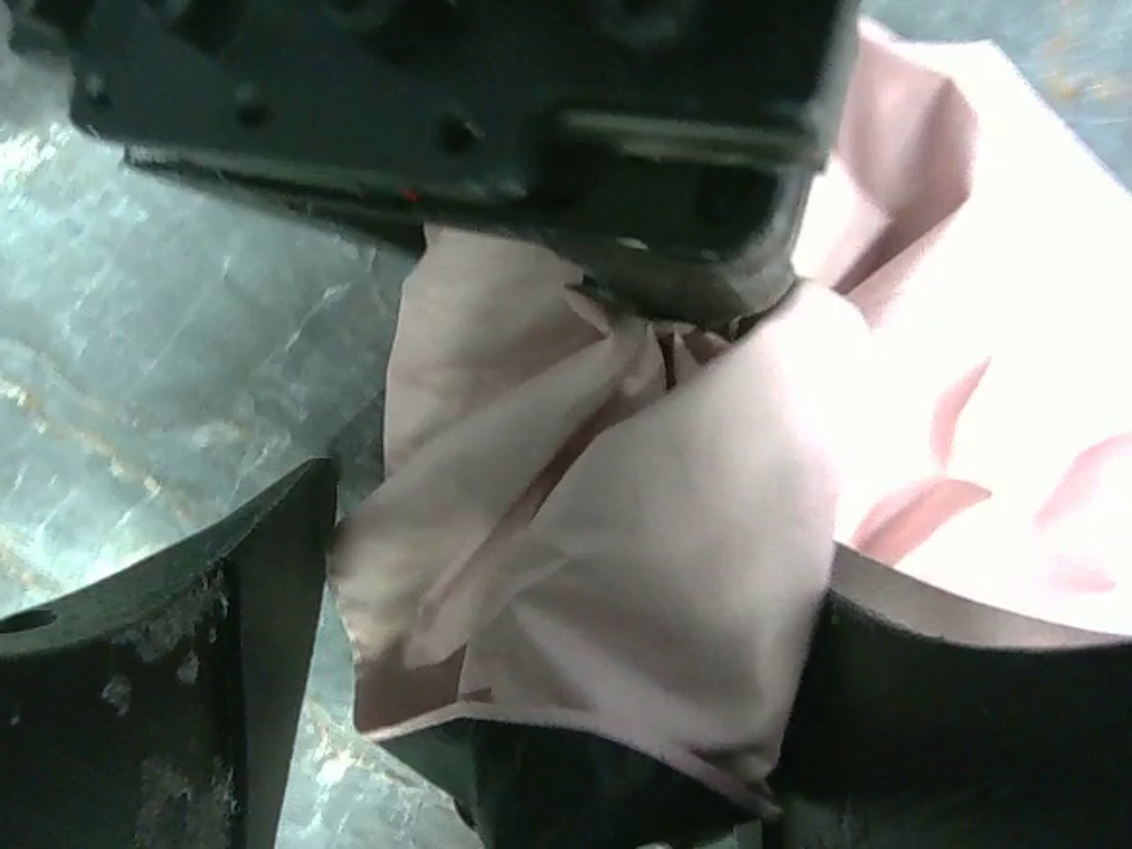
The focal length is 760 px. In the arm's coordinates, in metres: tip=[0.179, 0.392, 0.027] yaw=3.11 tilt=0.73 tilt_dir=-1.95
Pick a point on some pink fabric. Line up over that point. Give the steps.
Pink fabric: at (590, 549)
Going straight down, the gripper lands at: (502, 478)
Error right in the picture ≈ -0.005 m, ignoring height (the point only appears right of the landing spot because of the viewpoint)
Error up in the picture ≈ 0.009 m, ignoring height (the point only appears below the landing spot because of the viewpoint)
Picture right, in the arm's axes = (cos(yaw), sin(yaw)) = (cos(3.11), sin(3.11)) = (-1.000, 0.032)
Picture up, in the arm's axes = (-sin(yaw), cos(yaw)) = (-0.032, -1.000)
Move = error right · picture right + error up · picture up = -0.005 · (-1.000, 0.032) + 0.009 · (-0.032, -1.000) = (0.005, -0.009) m
Target = tip + move = (0.179, 0.392) + (0.005, -0.009) = (0.184, 0.383) m
Length of the move = √(0.005² + (-0.009)²) = 0.010 m
Already lined up (within 0.02 m)? 0.010 < 0.02, so yes
